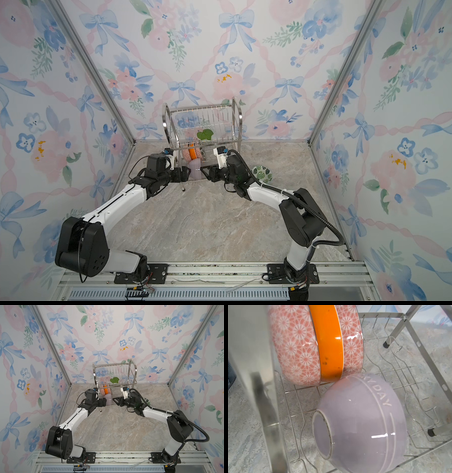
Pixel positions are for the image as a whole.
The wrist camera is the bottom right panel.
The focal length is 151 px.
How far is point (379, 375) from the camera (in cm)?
35.9
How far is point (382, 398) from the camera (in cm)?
13.9
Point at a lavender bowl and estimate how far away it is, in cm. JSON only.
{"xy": [361, 424], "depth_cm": 13.4}
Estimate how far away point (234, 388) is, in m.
0.258
